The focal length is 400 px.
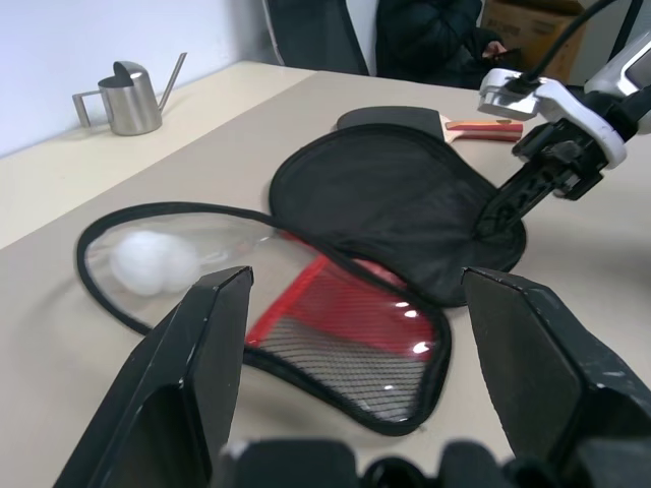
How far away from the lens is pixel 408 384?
0.849 feet

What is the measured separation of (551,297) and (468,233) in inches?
12.23

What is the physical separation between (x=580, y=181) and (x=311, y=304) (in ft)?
0.757

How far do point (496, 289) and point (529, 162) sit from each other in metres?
0.277

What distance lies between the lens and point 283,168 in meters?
0.469

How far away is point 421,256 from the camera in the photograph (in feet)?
1.146

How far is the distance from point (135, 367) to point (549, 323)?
0.069 meters

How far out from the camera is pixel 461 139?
1.834 ft

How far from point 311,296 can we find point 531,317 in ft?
0.844

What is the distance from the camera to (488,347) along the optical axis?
0.090 meters

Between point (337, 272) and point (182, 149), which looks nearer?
point (337, 272)

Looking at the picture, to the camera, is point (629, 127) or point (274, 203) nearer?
point (629, 127)

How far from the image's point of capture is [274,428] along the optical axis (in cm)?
23.8

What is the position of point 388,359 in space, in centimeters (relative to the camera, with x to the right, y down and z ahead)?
(4.2, 8.0, 27.6)

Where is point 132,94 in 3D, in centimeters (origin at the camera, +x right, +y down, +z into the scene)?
(-31.4, -24.2, 63.6)

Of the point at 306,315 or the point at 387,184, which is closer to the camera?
the point at 306,315

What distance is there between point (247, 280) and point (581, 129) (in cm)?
29.3

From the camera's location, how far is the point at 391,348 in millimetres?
283

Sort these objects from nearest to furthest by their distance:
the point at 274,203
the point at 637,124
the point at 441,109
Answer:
1. the point at 637,124
2. the point at 274,203
3. the point at 441,109

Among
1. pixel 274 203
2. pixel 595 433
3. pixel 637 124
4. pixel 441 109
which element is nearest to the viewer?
pixel 595 433

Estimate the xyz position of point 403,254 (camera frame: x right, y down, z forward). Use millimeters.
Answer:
(66, 9, 351)

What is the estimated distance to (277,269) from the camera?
354mm

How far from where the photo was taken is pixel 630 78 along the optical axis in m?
0.296
